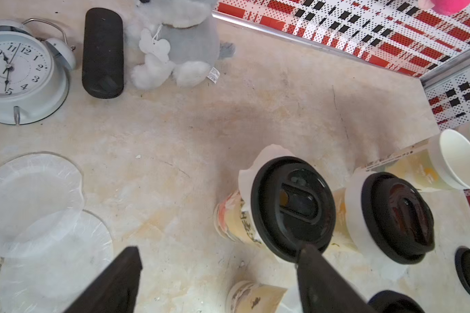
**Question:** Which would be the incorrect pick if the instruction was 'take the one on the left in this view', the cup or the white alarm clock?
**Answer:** the cup

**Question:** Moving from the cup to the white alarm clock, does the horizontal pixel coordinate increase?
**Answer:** no

